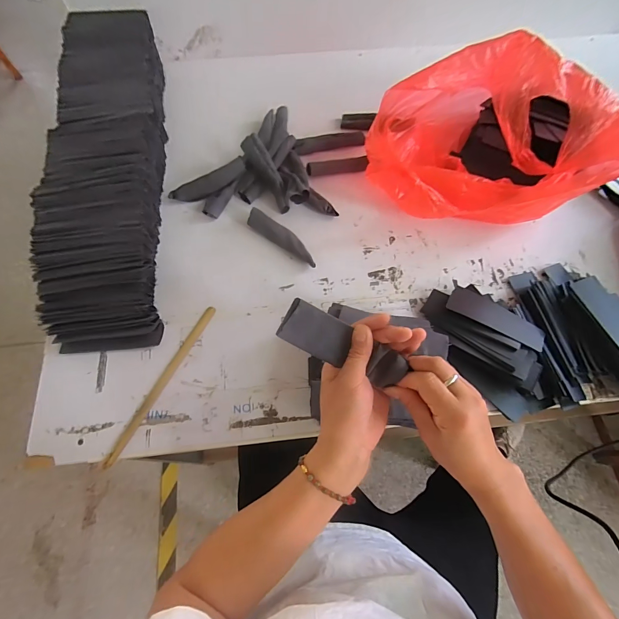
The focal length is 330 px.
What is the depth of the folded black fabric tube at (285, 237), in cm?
56.9
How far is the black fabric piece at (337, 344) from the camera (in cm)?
33.0
